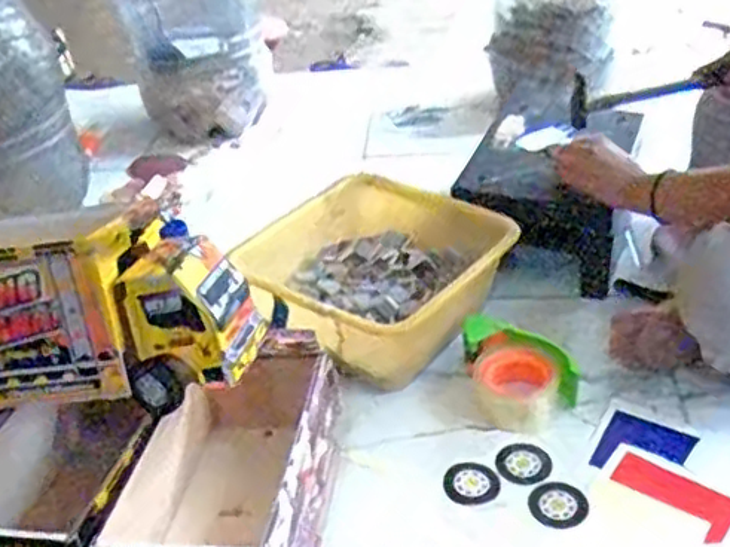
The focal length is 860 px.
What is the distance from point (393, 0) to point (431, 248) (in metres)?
1.35

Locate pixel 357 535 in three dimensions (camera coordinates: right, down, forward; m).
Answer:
(-0.007, 0.252, 0.827)

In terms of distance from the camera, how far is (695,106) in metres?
1.14

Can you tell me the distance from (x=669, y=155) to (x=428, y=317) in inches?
18.12

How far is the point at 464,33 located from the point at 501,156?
1.01 metres

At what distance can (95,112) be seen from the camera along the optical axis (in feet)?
5.46

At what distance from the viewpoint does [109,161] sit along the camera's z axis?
1.50 metres

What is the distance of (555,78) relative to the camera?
1.36 m

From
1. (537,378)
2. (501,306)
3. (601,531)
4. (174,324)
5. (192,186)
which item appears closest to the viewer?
(174,324)

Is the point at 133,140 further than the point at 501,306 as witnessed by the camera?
Yes

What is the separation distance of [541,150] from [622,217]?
5.44 inches

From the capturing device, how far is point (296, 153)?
151.9 centimetres

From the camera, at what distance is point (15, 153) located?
1.25 m

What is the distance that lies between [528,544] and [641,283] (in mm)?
420

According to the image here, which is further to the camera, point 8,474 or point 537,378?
point 537,378

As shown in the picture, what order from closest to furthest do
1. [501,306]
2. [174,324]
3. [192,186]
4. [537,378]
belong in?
[174,324], [537,378], [501,306], [192,186]

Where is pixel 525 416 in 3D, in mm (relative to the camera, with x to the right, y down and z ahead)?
(172, 154, 923)

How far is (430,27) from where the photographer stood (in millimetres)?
2072

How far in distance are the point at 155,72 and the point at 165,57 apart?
0.121 feet

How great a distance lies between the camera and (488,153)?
1.12 metres

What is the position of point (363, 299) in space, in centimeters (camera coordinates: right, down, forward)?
(-0.2, 3.2, 105.6)

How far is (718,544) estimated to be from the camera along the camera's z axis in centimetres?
78.1

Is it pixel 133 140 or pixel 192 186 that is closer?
pixel 192 186
